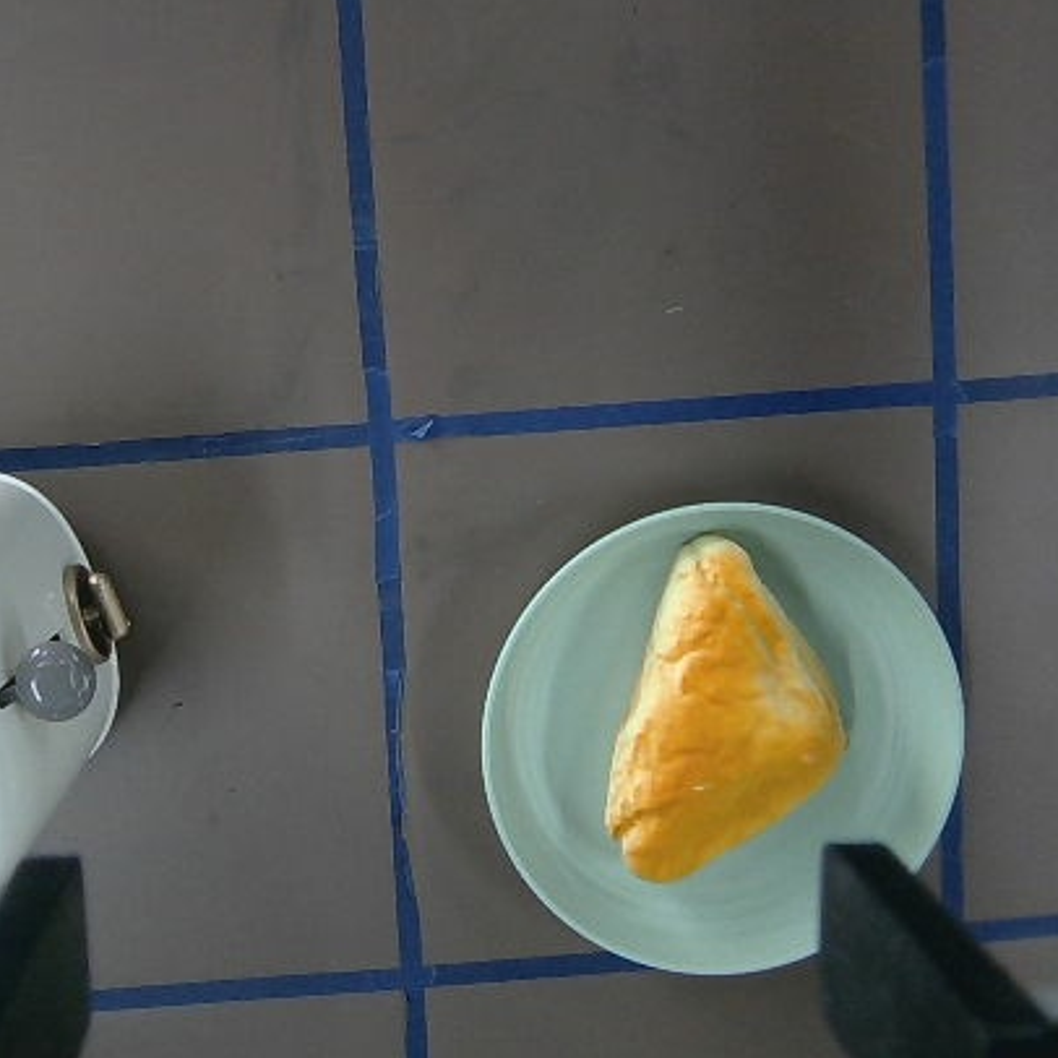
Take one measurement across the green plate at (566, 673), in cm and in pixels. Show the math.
Actual span ≈ 20.2 cm
Edges: (532, 884), (907, 582)
Span in the image = √((907 - 532)² + (884 - 582)²) = 481 px
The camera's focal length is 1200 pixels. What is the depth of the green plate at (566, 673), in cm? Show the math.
Depth = focal length · actual span / span in the image = 1200 · 20.2 / 481 = 50.4 cm
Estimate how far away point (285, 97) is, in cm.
49.2
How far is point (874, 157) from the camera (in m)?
0.50
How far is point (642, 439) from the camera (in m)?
0.51
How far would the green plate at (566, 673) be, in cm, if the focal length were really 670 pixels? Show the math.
Depth = focal length · actual span / span in the image = 670 · 20.2 / 481 = 28.1 cm
